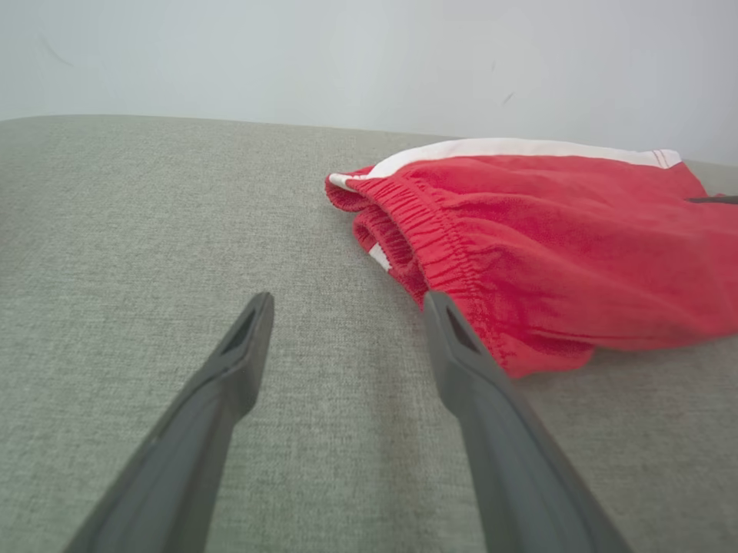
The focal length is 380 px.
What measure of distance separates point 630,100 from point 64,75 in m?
0.759

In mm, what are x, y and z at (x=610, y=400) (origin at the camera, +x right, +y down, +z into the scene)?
(98, 51, 153)

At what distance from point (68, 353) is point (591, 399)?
210mm

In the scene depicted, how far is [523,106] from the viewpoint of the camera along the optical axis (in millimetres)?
532

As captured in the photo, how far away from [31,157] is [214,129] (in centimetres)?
13.5

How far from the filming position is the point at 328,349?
151 millimetres

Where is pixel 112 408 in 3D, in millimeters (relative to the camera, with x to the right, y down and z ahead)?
(-92, 48, 124)

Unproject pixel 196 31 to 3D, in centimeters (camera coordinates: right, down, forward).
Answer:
(-20.8, -29.6, 43.9)

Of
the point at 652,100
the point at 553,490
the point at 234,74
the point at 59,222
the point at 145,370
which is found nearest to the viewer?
the point at 553,490

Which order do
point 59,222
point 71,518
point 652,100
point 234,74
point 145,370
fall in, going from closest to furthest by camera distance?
1. point 71,518
2. point 145,370
3. point 59,222
4. point 234,74
5. point 652,100

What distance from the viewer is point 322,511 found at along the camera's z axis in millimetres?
112

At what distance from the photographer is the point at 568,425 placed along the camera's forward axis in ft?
0.467

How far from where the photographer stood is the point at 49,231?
186mm

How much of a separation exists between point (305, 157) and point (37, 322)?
0.645 feet

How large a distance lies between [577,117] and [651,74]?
0.335ft

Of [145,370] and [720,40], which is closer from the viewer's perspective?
[145,370]

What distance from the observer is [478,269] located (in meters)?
0.140

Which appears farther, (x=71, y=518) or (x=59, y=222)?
(x=59, y=222)

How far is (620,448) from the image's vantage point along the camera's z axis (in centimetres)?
13.9

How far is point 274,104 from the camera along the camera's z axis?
498 millimetres

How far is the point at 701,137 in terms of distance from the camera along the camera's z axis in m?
0.577

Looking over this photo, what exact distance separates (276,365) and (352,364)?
0.099 ft

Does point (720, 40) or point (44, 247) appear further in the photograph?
point (720, 40)
